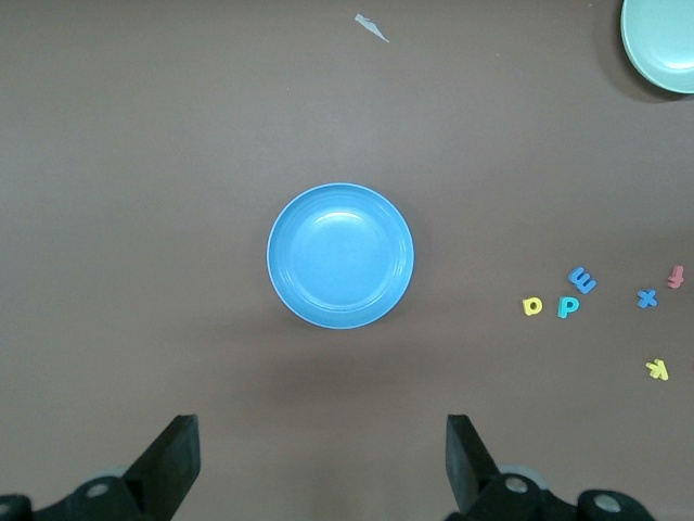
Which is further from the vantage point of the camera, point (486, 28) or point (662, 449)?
point (662, 449)

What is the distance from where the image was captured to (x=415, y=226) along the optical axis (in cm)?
58.7

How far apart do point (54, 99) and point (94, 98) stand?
0.052 metres

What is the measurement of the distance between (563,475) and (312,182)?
582 millimetres

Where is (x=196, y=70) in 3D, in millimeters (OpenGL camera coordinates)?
(-203, 258, -552)

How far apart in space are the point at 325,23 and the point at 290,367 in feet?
1.551

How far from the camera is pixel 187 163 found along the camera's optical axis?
1.858ft

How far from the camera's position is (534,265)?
0.599m

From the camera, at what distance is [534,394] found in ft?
2.046

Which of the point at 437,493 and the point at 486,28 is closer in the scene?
the point at 486,28

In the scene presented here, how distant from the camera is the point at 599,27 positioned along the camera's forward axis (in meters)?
0.561

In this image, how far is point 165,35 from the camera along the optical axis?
54.5 centimetres

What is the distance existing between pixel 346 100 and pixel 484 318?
0.361 m

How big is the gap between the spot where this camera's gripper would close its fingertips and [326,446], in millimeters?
505

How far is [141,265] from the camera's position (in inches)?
22.91

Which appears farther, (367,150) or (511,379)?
(511,379)

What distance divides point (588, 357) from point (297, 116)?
1.785 feet

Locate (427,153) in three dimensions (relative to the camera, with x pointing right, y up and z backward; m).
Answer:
(0.106, 0.153, -0.575)

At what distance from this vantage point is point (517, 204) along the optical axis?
58.8cm

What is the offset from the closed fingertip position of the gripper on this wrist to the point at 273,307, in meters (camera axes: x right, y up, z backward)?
(-0.098, 0.002, -0.431)

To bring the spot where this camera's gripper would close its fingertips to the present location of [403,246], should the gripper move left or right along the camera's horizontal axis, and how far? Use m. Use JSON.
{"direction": "right", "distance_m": 0.083}

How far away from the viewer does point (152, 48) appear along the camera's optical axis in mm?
547

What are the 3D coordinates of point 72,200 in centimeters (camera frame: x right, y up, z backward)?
(-37.9, 8.9, -56.8)

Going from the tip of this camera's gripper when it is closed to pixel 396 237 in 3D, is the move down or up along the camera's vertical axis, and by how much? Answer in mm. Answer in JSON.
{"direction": "up", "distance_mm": 101}

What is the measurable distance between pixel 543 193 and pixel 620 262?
6.07 inches
